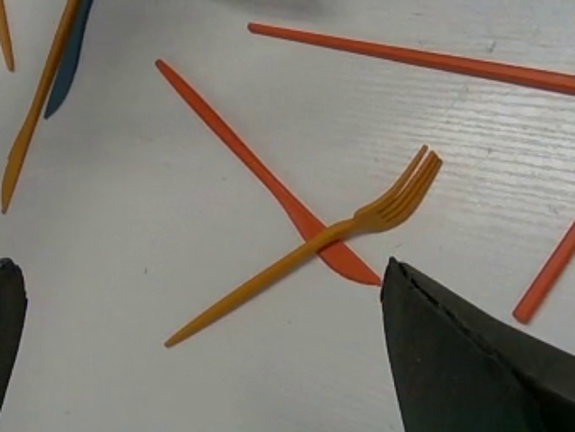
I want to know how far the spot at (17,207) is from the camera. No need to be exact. Around 44 centimeters.
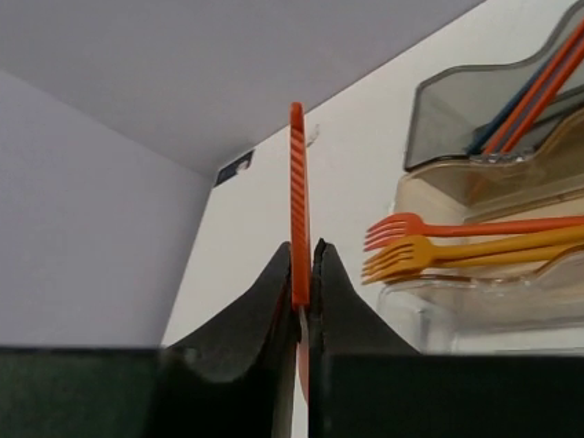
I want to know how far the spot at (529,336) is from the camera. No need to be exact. Around 31 centimeters.
